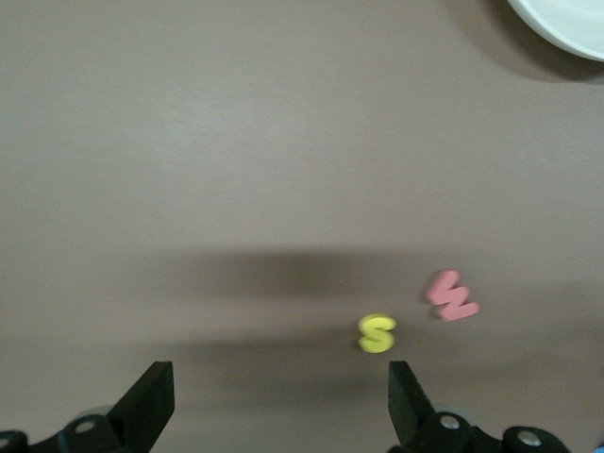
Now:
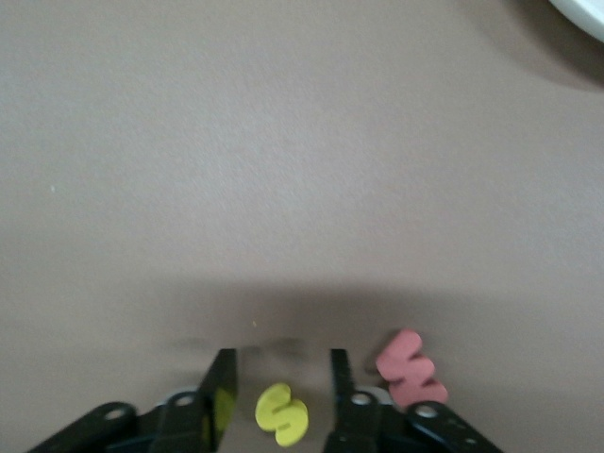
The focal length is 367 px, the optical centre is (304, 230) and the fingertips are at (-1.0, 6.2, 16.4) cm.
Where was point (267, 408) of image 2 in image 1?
[363, 330]
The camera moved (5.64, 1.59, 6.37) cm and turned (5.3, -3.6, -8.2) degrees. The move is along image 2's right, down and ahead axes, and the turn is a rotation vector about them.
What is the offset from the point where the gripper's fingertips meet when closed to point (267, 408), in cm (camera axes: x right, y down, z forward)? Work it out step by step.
In image 1: (363, 330)
Lens distortion: small
Corrected for the turn = (363, 330) rotated by (-5.3, 3.6, 8.2) degrees = (371, 378)
Parallax in x = 371 - 267 = 104 px
Pixels from centre = 371 - 304 = 67 px
Depth = (focal length * move right - pixels from centre * move ahead) / parallax = (367 * 5.64 - 67 * 6.37) / 104 = (2069.88 - 426.79) / 104 = 1643.09 / 104 = 15.8 cm
Right of the camera = (x - centre x) * depth / focal length = (267 - 304) * 15.8 / 367 = -1.6 cm
Down from the camera = (y - centre y) * depth / focal length = (408 - 230) * 15.8 / 367 = 7.7 cm
From the fingertips = (right, down, depth) - fingertips = (-1.6, 7.7, 15.8) - (-1.0, 6.2, 16.4) = (-0.6, 1.5, -0.6) cm
If I closed now, would that point be between the fingertips? maybe
